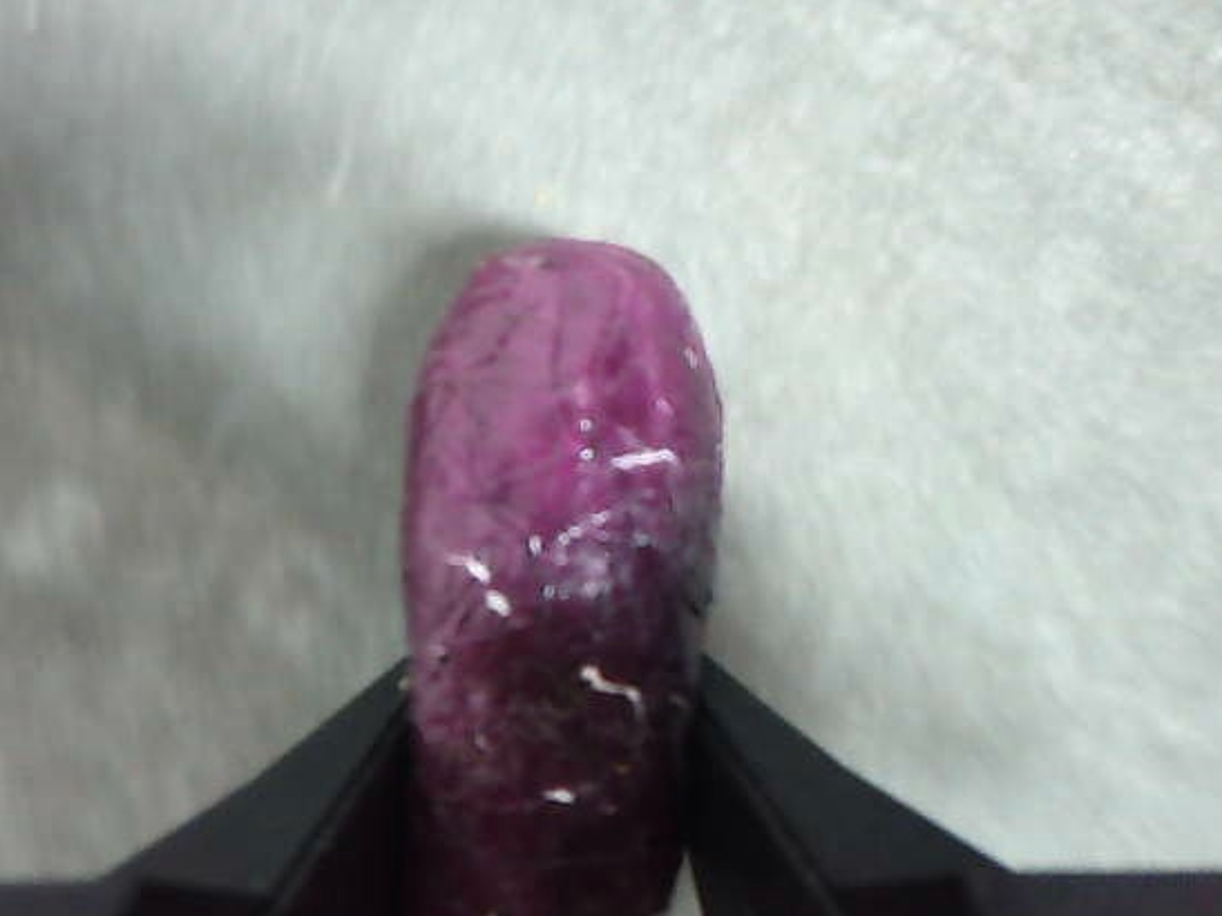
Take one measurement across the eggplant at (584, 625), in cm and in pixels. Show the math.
Real size ≈ 3.0 cm
Endpoints: (407, 625), (698, 625)
Apparent size = 698 - 407 = 291 px
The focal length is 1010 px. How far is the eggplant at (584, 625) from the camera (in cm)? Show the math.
Distance = focal length × real size / apparent size = 1010 × 3.0 / 291 = 10.4 cm
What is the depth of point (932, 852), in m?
0.08
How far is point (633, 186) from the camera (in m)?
0.16
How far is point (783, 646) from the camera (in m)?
0.15
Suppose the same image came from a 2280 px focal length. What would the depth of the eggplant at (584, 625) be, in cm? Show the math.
Distance = focal length × real size / apparent size = 2280 × 3.0 / 291 = 23.5 cm
